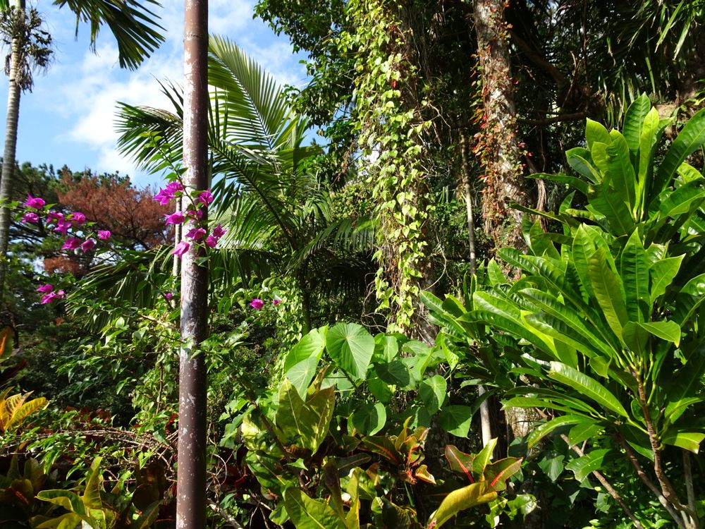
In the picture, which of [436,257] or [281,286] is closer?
[281,286]

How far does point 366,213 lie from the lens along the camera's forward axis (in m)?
4.20

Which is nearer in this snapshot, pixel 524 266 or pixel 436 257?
pixel 524 266

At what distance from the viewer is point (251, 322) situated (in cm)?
212

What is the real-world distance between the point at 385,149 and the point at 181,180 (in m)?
1.83

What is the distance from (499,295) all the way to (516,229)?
1917 mm

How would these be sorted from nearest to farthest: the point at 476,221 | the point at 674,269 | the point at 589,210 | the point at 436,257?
the point at 674,269 → the point at 589,210 → the point at 436,257 → the point at 476,221

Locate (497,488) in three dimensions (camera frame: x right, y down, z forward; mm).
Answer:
(436, 674, 1453)

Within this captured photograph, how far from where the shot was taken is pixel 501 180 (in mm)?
3525

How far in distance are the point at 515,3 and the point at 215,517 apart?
16.7ft

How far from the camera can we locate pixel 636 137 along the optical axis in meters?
1.45

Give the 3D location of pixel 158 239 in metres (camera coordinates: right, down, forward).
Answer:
(-6.00, -0.78, 14.95)

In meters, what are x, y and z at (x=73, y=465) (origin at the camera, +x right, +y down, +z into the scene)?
(-1.29, 0.93, 2.23)

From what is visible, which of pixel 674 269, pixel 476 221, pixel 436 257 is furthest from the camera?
pixel 476 221

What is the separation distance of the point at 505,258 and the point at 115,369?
156 cm

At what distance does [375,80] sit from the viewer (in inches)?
129

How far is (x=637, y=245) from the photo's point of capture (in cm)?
117

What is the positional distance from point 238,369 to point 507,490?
107 centimetres

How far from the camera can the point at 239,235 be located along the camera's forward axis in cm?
470

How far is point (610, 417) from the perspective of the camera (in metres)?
1.29

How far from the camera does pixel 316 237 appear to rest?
14.6ft

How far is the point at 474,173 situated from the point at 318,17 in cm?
250

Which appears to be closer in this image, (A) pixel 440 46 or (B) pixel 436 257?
(B) pixel 436 257
